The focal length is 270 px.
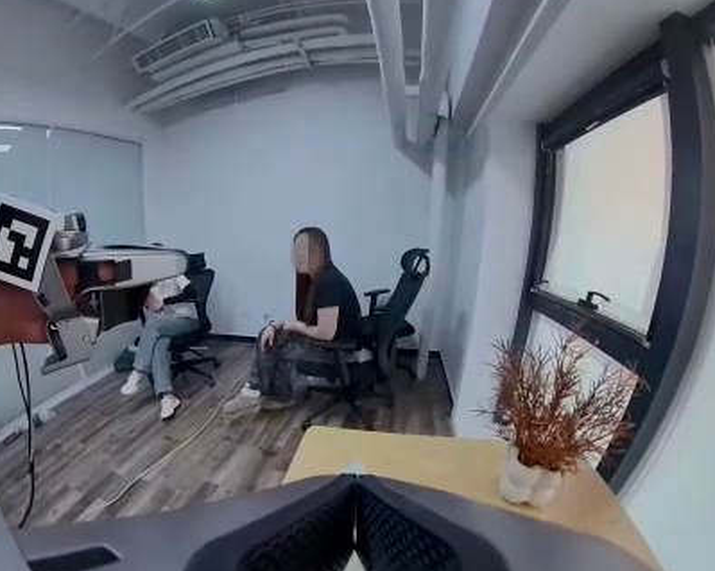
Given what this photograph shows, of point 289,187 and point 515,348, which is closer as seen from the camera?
point 515,348

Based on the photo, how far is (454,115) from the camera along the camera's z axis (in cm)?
175.1

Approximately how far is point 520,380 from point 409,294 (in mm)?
1206

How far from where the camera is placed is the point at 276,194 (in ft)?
8.672

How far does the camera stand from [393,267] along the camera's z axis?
2565mm

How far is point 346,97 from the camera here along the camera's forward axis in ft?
7.874

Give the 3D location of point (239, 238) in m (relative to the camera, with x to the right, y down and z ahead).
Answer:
(-1.233, -0.520, 2.774)

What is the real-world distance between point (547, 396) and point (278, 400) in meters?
1.790

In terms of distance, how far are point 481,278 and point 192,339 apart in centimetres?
219.9

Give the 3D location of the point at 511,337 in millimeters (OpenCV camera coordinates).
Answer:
(880, 266, 1395)

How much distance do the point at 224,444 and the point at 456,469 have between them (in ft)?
5.013

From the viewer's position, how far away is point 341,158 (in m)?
2.496

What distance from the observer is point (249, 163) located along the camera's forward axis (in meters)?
2.636

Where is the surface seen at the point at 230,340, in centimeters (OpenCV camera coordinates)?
(-153.8, 62.3, 303.4)

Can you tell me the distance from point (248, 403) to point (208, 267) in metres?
1.809

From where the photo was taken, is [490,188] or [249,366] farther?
[249,366]

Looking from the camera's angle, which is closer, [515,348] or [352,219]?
[515,348]

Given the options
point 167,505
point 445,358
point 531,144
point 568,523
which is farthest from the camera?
point 445,358

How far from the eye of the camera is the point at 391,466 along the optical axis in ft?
1.343

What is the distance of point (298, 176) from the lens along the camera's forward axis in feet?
8.481

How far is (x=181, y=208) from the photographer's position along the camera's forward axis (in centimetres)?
278.0

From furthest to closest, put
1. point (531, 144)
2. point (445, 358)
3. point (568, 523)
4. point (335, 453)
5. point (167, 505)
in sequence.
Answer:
point (445, 358)
point (531, 144)
point (167, 505)
point (335, 453)
point (568, 523)

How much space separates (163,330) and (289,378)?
1.113m
